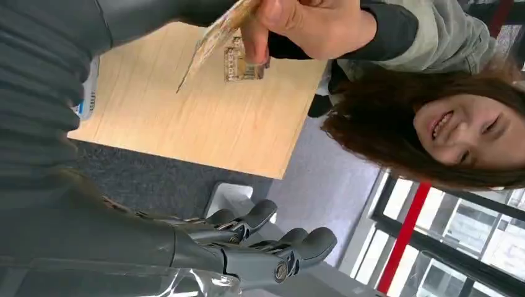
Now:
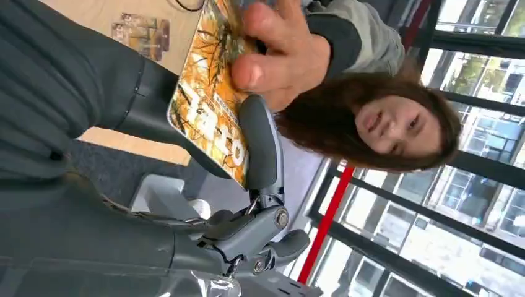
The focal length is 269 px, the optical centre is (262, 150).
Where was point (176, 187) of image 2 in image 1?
[245, 193]
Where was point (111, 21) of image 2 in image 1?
[224, 48]
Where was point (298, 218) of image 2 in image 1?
[361, 220]
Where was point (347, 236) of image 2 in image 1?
[417, 240]
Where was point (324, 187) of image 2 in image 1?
[387, 189]
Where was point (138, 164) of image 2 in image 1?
[211, 174]
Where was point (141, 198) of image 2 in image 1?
[215, 204]
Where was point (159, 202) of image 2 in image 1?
[232, 209]
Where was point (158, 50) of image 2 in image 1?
[262, 69]
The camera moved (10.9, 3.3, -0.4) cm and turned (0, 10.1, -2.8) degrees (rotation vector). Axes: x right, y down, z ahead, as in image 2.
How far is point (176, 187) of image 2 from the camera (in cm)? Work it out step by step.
Same point in image 1: (245, 193)
Lens distortion: small
Corrected for the turn = (245, 193) rotated by (0, -10.1, 2.8) degrees = (194, 192)
Parallax in x = 194 − 176 = 18 px
Pixels from centre = 194 − 262 = -68 px
Depth = (focal length × move right − pixels from centre × move ahead) ÷ parallax = (269 × 10.9 − (-68) × (-0.4)) ÷ 18 = (2932.1 − 27.2) ÷ 18 = 2904.9 ÷ 18 = 161.4 cm
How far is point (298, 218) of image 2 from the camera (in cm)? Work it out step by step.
Same point in image 1: (361, 220)
Lens distortion: small
Corrected for the turn = (361, 220) rotated by (0, -10.1, 2.8) degrees = (307, 220)
Parallax in x = 307 − 298 = 9 px, too small to triangulate
Depth by eye ≈ 357.8 cm
